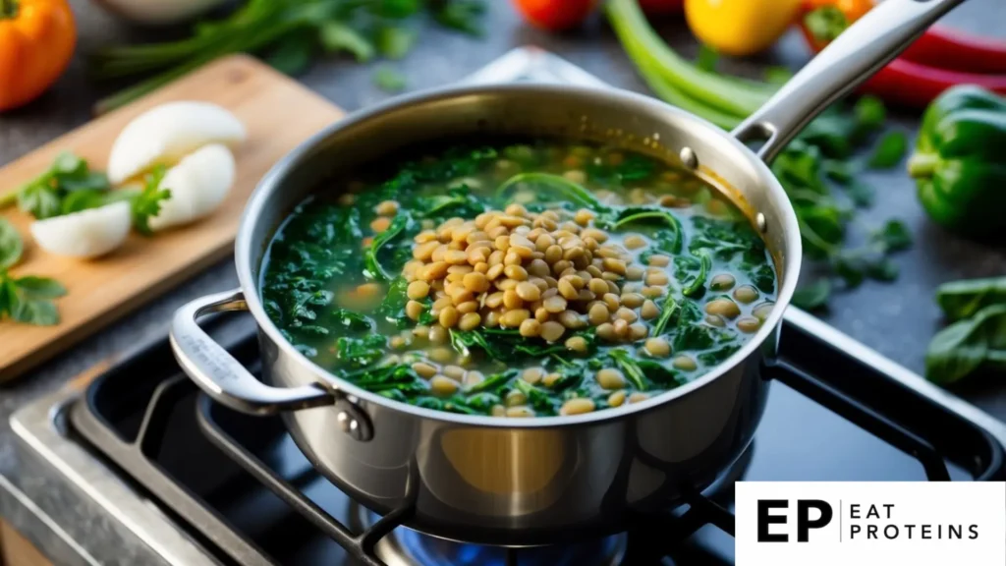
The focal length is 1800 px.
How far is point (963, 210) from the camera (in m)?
0.893
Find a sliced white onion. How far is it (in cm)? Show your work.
Location: (170, 136)
Endpoints: (109, 158), (234, 115)
Span in pixels = √((234 − 109)² + (158 − 115)²) = 132 px
True span ≈ 6.8 cm
Depth = focal length × true span ÷ span in pixels = 1800 × 6.8 ÷ 132 = 92.7 cm
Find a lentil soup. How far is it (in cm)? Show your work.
Location: (519, 277)
Endpoints: (261, 281), (772, 277)
Span in pixels = √((772 − 261)² + (281 − 277)²) = 511 px
True span ≈ 21.0 cm
Depth = focal length × true span ÷ span in pixels = 1800 × 21.0 ÷ 511 = 74.0 cm
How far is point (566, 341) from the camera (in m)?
0.709
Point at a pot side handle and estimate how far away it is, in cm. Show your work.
Location: (228, 368)
Endpoints: (174, 316), (295, 409)
Span in pixels = √((295 − 174)² + (409 − 316)²) = 153 px
True span ≈ 5.4 cm
Depth = focal length × true span ÷ span in pixels = 1800 × 5.4 ÷ 153 = 63.5 cm
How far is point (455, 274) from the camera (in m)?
0.724
